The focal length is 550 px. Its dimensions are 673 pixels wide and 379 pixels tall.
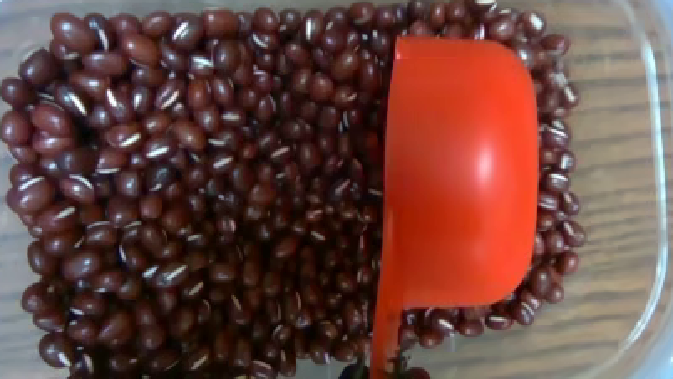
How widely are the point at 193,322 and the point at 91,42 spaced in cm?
7.3

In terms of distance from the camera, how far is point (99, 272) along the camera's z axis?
0.457 ft

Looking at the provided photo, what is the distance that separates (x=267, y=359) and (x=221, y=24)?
3.42 inches

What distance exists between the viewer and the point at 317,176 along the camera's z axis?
0.15 metres

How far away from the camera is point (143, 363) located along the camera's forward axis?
14.3 cm

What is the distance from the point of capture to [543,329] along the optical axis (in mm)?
187

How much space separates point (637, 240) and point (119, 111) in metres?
0.18

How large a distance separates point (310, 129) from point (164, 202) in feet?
0.13

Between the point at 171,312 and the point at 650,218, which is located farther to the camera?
the point at 650,218

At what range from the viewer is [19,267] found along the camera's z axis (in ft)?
0.53

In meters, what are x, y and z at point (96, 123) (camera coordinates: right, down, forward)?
(-0.058, -0.016, 0.139)

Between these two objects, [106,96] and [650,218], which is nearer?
[106,96]

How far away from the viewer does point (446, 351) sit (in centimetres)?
18.1

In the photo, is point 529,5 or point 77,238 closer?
point 77,238

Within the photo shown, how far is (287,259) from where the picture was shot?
145 millimetres

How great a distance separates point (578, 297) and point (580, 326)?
11 millimetres

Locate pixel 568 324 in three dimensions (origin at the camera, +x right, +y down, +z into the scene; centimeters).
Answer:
(8.5, 4.9, 18.9)

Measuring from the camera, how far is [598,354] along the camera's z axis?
0.629 feet

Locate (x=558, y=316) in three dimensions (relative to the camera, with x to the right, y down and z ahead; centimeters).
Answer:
(8.0, 4.6, 18.8)

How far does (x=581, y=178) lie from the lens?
7.38 inches

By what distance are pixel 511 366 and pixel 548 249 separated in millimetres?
62
